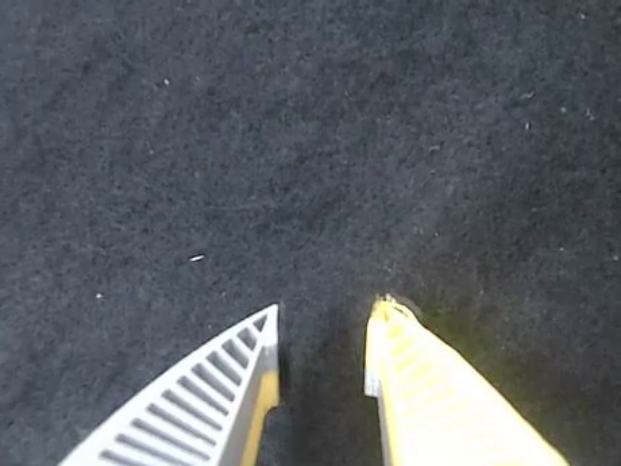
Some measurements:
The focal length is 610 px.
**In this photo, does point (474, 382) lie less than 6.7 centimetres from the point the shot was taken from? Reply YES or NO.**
NO.

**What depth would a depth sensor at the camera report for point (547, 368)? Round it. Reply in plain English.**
From the viewpoint of this photo, point (547, 368) is 13 centimetres away.

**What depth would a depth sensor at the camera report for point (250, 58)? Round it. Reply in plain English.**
Along the camera's viewing axis, point (250, 58) is 15 centimetres out.

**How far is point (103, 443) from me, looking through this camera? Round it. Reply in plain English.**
Seen from the camera, point (103, 443) lies at a depth of 9 centimetres.

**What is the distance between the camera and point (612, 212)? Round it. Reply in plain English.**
As far as I can tell, point (612, 212) is 13 centimetres from the camera.

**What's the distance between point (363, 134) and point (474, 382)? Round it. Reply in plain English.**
The distance separating point (363, 134) and point (474, 382) is roughly 6 centimetres.

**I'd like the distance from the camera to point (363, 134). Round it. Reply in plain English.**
The camera sees point (363, 134) at a depth of 14 centimetres.

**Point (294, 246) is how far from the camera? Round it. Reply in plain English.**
The range from the camera to point (294, 246) is 14 centimetres.

